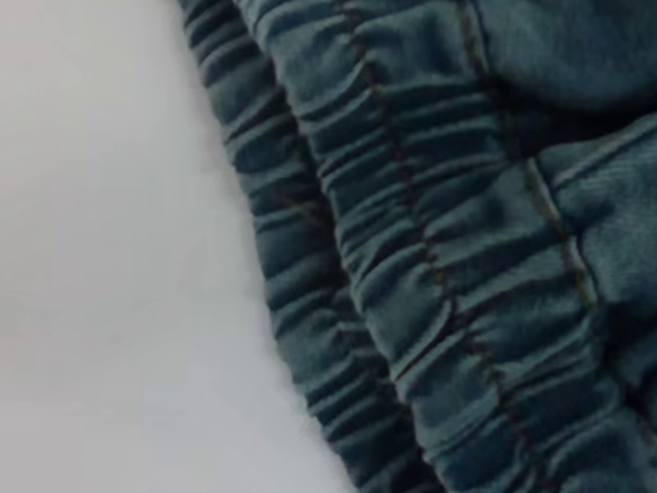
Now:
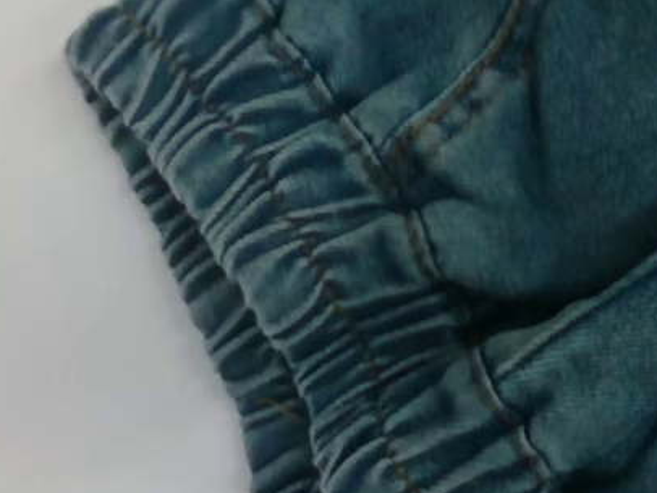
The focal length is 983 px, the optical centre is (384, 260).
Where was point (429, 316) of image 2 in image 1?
[471, 116]
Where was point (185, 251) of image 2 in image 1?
[209, 29]
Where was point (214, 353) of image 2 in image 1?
[231, 141]
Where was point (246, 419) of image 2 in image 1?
[260, 219]
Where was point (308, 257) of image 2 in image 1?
[349, 34]
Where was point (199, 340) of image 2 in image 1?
[216, 130]
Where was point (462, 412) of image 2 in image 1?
[512, 219]
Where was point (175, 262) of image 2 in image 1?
[197, 41]
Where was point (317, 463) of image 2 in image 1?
[347, 266]
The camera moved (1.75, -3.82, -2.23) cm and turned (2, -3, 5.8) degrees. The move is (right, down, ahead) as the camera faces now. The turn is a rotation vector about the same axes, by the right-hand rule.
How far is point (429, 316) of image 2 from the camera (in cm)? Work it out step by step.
Same point in image 1: (471, 116)
Lens distortion: small
Corrected for the turn = (471, 116) rotated by (-2, 3, -5.8) degrees = (509, 139)
Parallax in y = 139 − 316 = -177 px
Pixels from centre = 139 − 260 = -121 px
Depth = (focal length × move down − pixels from centre × move ahead) ÷ parallax = (983 × (-3.82) − (-121) × (-2.23)) ÷ (-177) = (-3755.06 − 269.83) ÷ (-177) = -4024.89 ÷ (-177) = 22.7 cm
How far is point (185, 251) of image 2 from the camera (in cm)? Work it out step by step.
Same point in image 1: (209, 29)
Lens distortion: small
Corrected for the turn = (209, 29) rotated by (-2, 3, -5.8) degrees = (242, 83)
Parallax in y = 83 − 251 = -168 px
Pixels from centre = 83 − 260 = -177 px
Depth = (focal length × move down − pixels from centre × move ahead) ÷ parallax = (983 × (-3.82) − (-177) × (-2.23)) ÷ (-168) = (-3755.06 − 394.71) ÷ (-168) = -4149.77 ÷ (-168) = 24.7 cm
